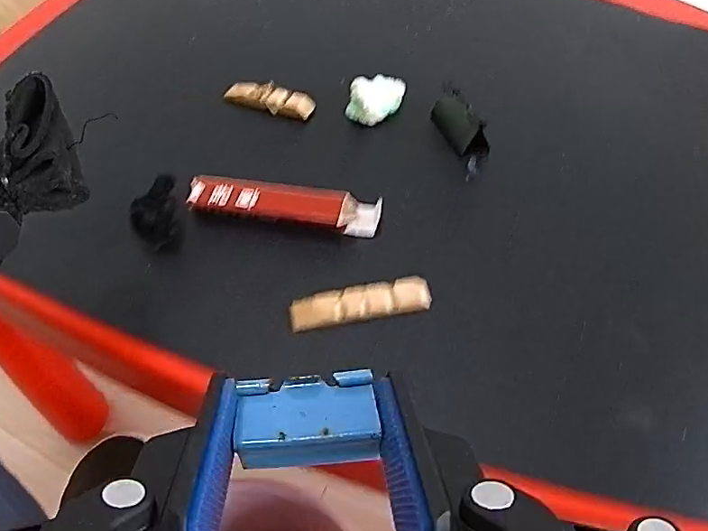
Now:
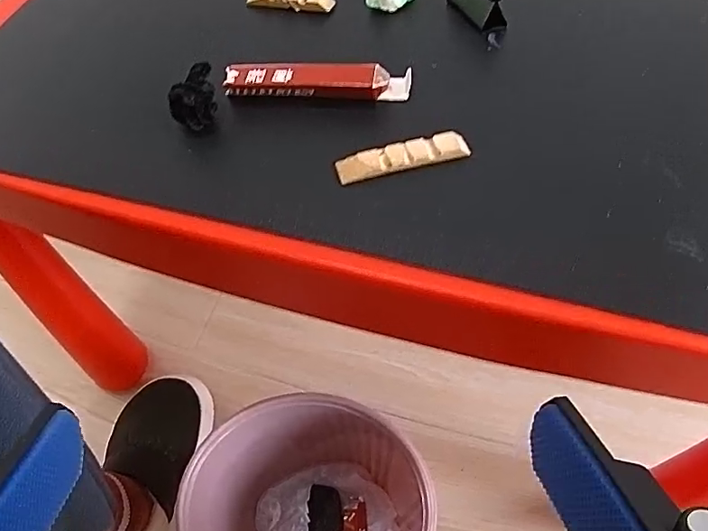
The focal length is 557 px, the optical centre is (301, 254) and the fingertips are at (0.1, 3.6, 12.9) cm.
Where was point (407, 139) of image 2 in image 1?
[368, 282]
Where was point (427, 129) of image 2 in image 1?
[390, 272]
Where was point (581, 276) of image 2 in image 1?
[526, 449]
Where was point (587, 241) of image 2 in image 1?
[538, 411]
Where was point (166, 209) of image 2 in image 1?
[121, 332]
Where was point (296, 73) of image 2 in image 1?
[262, 196]
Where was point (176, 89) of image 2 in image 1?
[137, 205]
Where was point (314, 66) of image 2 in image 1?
[282, 189]
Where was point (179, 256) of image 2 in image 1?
[132, 377]
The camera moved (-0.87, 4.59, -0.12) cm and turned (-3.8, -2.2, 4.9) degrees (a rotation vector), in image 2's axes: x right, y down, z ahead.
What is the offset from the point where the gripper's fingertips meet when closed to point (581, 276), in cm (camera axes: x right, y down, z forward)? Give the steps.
In image 1: (526, 449)
Lens distortion: too large to triangulate
Depth ≈ 19.7 cm
Right of the camera ≈ 10.9 cm
Down from the camera ≈ 0.9 cm
Offset = (right, down, depth) - fingertips = (10.9, 0.9, 19.7) - (0.1, 3.6, 12.9) = (10.8, -2.7, 6.8) cm
Between the fingers? no
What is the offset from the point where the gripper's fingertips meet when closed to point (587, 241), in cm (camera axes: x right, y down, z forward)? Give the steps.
In image 1: (538, 411)
Lens distortion: too large to triangulate
Depth ≈ 20.5 cm
Right of the camera ≈ 11.6 cm
Down from the camera ≈ -0.5 cm
Offset = (right, down, depth) - fingertips = (11.6, -0.5, 20.5) - (0.1, 3.6, 12.9) = (11.5, -4.1, 7.6) cm
Between the fingers? no
